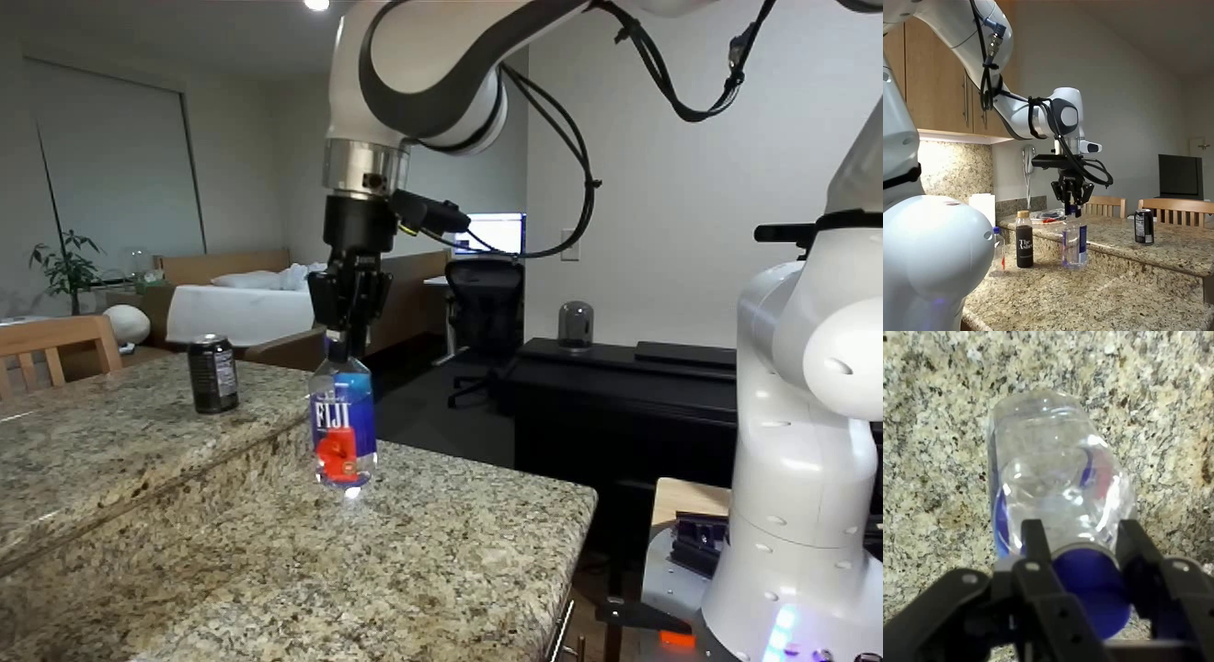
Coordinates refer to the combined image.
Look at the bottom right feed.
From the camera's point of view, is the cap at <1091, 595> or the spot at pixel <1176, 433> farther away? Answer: the spot at pixel <1176, 433>
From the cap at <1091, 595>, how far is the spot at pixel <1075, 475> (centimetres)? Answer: ~6.9 centimetres
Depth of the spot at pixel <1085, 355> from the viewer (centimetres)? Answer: ~40.0 centimetres
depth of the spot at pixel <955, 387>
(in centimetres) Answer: ~39.0 centimetres
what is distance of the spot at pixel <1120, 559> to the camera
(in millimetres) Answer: ~168 millimetres
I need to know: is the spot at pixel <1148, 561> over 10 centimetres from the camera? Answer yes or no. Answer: yes
